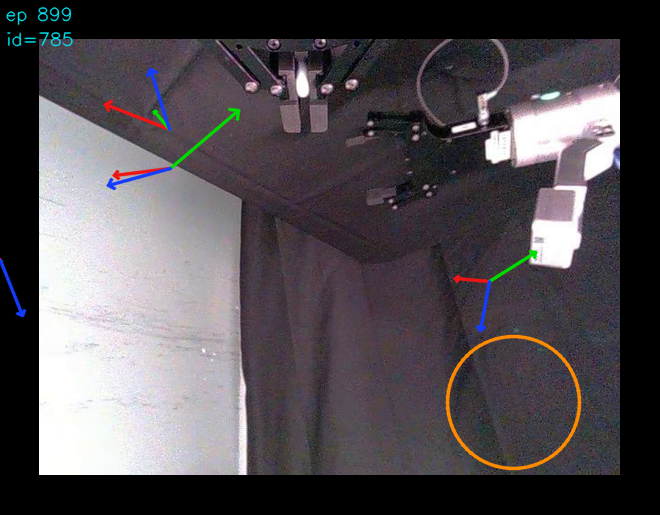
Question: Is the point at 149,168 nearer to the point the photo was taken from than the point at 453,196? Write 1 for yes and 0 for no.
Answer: 0

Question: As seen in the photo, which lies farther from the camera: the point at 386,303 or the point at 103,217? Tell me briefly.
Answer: I'd go with the point at 386,303.

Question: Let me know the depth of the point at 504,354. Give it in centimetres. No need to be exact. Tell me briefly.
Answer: I'd estimate 65 centimetres.

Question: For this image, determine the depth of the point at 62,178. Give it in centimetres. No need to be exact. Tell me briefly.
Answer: It's 66 centimetres away.

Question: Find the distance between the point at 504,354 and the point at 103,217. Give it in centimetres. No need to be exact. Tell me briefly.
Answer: I'd say 81 centimetres.

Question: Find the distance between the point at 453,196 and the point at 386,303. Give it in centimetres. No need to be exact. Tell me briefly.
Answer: That's roughly 30 centimetres.

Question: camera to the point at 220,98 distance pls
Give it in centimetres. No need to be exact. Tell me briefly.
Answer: It's about 41 centimetres away.

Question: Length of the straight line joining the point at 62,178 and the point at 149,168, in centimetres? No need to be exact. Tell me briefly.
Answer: Somewhere around 18 centimetres.

